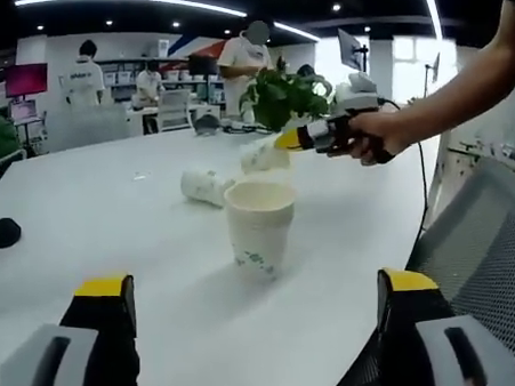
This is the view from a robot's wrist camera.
In this image, is the cup seen at <265, 198> narrower than 2.6 centimetres? True or false?
False
